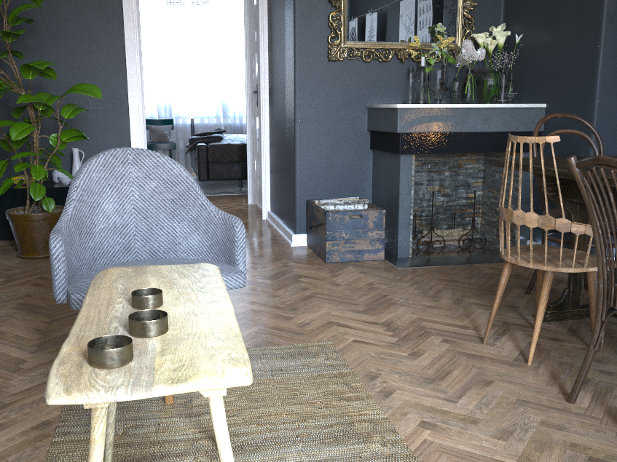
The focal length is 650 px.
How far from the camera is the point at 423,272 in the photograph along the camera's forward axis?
3.80 m

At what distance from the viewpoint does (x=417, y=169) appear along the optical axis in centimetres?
462

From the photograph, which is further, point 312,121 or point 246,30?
point 246,30

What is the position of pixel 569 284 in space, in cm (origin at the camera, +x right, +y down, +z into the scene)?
(119, 24, 294)

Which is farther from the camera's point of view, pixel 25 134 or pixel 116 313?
pixel 25 134

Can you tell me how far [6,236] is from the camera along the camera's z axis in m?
4.71

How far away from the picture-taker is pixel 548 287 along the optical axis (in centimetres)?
241

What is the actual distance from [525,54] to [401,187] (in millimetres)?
1268

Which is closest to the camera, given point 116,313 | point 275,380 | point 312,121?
point 116,313

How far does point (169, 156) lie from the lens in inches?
381

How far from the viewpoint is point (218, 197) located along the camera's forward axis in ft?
23.1

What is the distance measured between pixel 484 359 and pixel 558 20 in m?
2.47

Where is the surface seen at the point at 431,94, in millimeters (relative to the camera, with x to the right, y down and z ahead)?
(845, -935, 4471)

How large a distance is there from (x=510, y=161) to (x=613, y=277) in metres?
0.94

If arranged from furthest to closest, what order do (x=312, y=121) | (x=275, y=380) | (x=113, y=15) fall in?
(x=113, y=15) → (x=312, y=121) → (x=275, y=380)

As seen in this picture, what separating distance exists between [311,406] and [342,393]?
5.7 inches

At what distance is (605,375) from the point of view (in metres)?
2.33

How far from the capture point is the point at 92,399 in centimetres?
94

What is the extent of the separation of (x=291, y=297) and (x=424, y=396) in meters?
1.26

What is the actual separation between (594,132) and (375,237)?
139cm

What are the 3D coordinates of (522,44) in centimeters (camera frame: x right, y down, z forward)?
(143, -125, 437)

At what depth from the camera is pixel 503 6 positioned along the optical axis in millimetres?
4579

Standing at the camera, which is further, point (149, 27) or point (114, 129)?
point (149, 27)
